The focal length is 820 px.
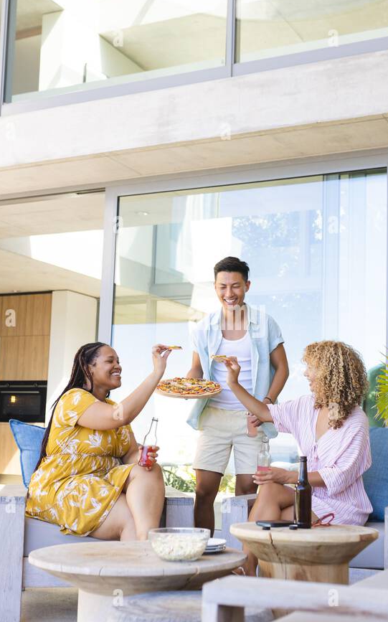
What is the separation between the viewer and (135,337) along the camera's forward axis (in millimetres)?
5322

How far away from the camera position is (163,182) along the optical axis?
5.44 m

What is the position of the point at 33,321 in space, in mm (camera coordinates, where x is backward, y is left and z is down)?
(-10858, 2102, 136)

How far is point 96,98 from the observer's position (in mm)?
5302

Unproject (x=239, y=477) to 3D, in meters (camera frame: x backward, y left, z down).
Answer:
(-3.98, -0.22, 0.81)

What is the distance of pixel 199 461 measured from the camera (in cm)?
405

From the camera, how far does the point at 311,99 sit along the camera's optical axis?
4494mm

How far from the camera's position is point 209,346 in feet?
14.0

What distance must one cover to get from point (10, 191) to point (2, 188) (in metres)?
0.08

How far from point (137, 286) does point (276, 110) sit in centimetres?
148

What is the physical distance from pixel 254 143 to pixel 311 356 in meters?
1.91

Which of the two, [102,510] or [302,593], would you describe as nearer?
[302,593]

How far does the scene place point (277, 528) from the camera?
2502mm

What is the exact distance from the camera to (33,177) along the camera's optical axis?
222 inches

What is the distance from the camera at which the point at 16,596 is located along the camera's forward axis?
3050mm

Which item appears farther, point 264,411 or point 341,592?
point 264,411

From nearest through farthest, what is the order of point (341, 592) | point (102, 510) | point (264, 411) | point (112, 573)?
1. point (341, 592)
2. point (112, 573)
3. point (102, 510)
4. point (264, 411)

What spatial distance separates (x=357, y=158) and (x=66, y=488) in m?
2.74

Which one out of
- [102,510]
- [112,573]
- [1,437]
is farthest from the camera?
[1,437]

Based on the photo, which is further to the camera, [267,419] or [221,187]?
[221,187]

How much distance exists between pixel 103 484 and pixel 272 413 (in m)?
0.79

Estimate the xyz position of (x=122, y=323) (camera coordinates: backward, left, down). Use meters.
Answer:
(-5.40, 0.47, 0.08)

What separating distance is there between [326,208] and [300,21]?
109 centimetres
